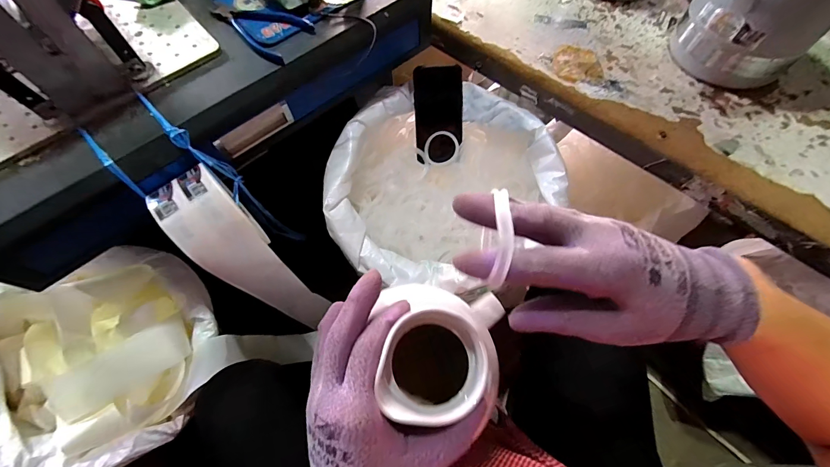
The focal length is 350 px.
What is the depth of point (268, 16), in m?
0.463
